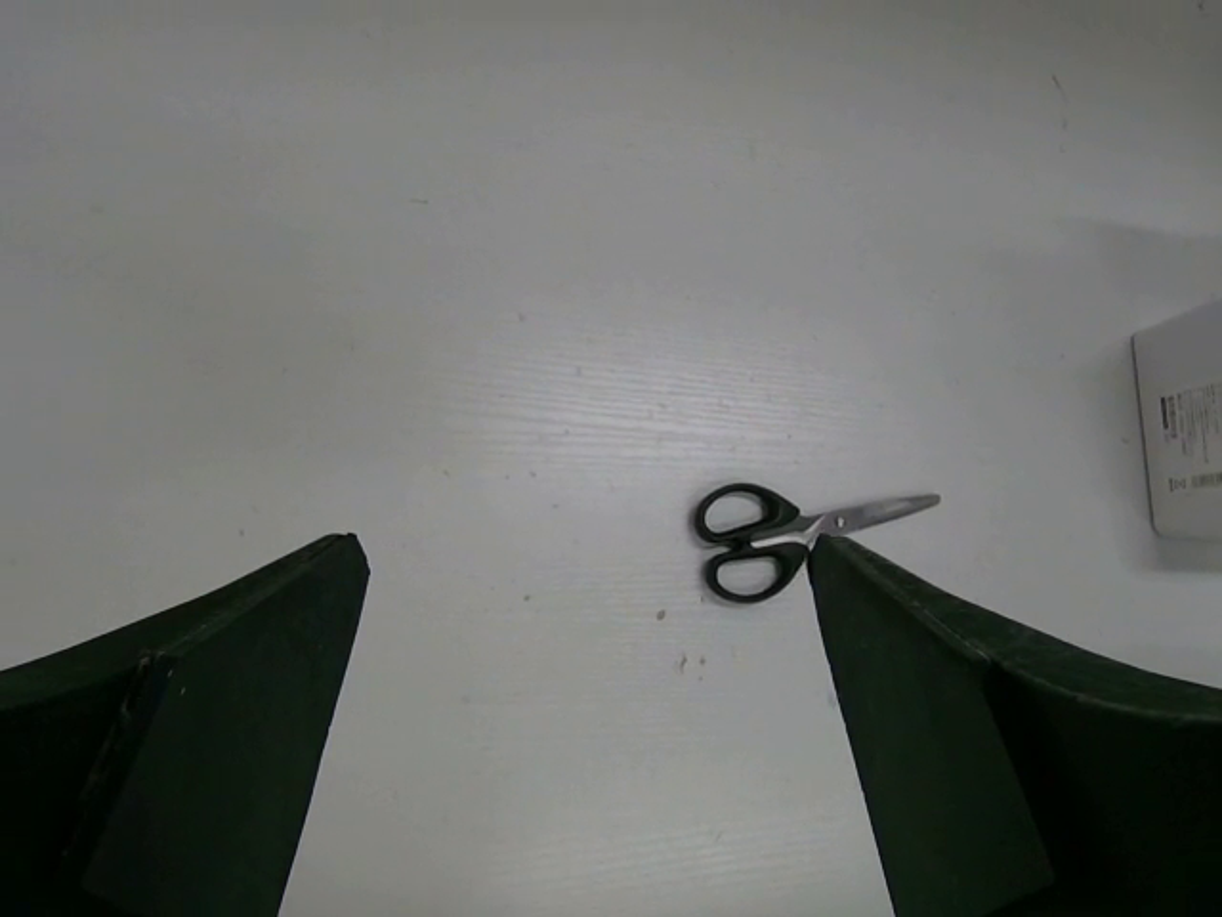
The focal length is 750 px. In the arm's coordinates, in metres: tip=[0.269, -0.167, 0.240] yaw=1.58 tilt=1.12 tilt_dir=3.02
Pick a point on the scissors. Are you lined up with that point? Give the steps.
Scissors: at (783, 535)
Spot straight below the gripper: (485, 599)
Offset right in the picture ~ 0.160 m
Offset up in the picture ~ 0.035 m
Picture right, in the arm's axes = (cos(yaw), sin(yaw)) = (cos(1.58), sin(1.58)) = (-0.009, 1.000)
Picture up, in the arm's axes = (-sin(yaw), cos(yaw)) = (-1.000, -0.009)
Move = offset right * picture right + offset up * picture up = 0.160 * (-0.009, 1.000) + 0.035 * (-1.000, -0.009) = (-0.036, 0.160) m
Target = tip + move = (0.269, -0.167) + (-0.036, 0.160) = (0.233, -0.007) m
Distance to move = sqrt((-0.036)**2 + 0.160**2) = 0.164 m
Lined up (within 0.02 m)? 0.164 >= 0.02, so no
